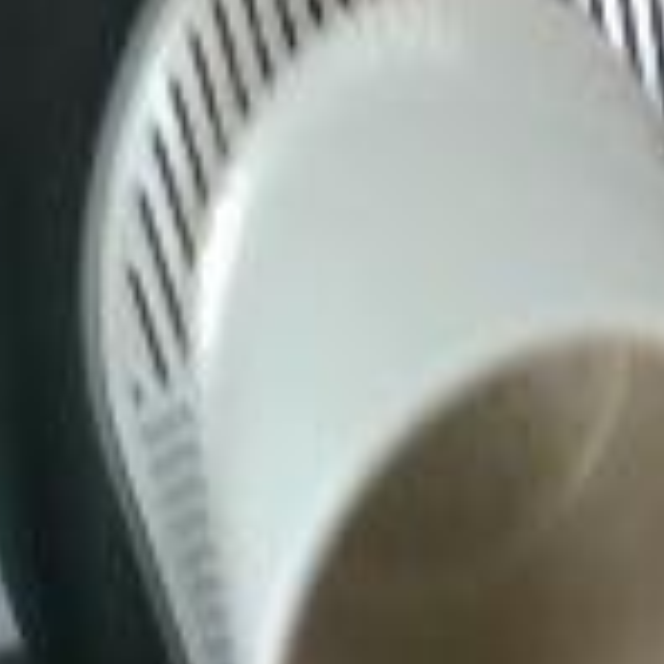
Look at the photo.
Could you estimate how far the point at [392, 338] is from the camera?
0.248 meters.

How much distance separates the camera from the point at [311, 412]?
0.256 meters.

Find the distance between the point at [264, 264] and the camera.
0.291 meters.

What distance separates the point at [36, 432] from the camera?
0.357 meters.

What's the range from the camera to the point at [30, 392]?
0.354 meters.

Say how far the point at [50, 285] is from the point at [311, 412].
0.107 meters.

Report the point-to-point distance between the point at [392, 338] and the point at [539, 566].
0.102 meters.

